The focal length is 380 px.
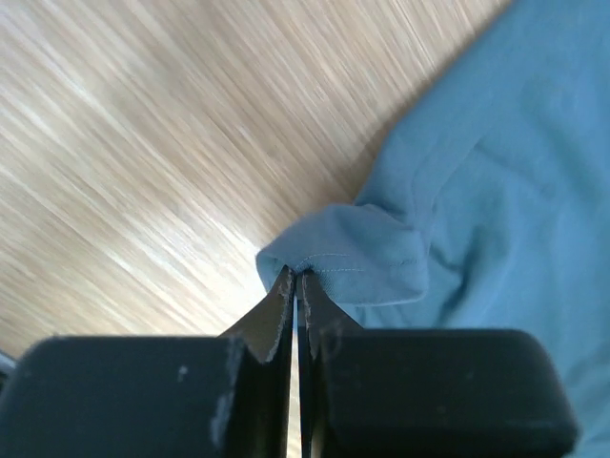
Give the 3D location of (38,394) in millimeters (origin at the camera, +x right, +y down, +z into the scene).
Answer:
(-22, 13, 30)

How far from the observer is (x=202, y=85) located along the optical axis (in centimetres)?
21.2

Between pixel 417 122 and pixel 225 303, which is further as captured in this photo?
pixel 225 303

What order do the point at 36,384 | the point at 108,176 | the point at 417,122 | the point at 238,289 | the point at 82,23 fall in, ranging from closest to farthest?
the point at 36,384, the point at 82,23, the point at 108,176, the point at 417,122, the point at 238,289

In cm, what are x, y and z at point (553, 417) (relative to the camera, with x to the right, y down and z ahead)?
(2.0, 1.5, 3.0)

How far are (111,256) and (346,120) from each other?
17.2 cm

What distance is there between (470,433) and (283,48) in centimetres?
22.2

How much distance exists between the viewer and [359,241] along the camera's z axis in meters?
0.20

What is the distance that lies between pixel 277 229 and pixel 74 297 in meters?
0.14

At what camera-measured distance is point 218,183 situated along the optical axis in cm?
23.4

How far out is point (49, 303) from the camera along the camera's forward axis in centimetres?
24.0

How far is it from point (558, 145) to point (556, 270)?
0.360ft

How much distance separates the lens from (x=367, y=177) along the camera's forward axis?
0.829 ft

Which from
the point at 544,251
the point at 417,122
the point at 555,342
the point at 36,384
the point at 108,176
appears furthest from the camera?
the point at 555,342

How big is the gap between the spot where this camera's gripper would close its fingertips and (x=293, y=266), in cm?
0.5

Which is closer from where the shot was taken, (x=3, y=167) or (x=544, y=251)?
(x=3, y=167)

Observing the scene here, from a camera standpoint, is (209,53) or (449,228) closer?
(209,53)

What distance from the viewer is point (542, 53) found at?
0.799ft

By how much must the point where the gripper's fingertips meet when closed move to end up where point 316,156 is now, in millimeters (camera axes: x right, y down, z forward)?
(10, -66, 91)

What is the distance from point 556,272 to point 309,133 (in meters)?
0.25

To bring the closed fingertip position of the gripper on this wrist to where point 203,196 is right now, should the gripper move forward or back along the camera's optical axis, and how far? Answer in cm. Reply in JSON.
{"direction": "forward", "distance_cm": 8.6}

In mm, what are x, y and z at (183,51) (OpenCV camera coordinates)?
(-67, -99, 204)

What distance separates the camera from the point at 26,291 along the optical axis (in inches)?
9.20

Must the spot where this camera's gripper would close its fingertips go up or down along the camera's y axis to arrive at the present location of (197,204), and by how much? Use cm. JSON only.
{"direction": "up", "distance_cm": 3.5}

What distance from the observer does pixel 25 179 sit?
211 millimetres

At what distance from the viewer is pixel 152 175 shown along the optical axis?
224mm

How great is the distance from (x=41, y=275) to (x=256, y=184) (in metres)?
0.15
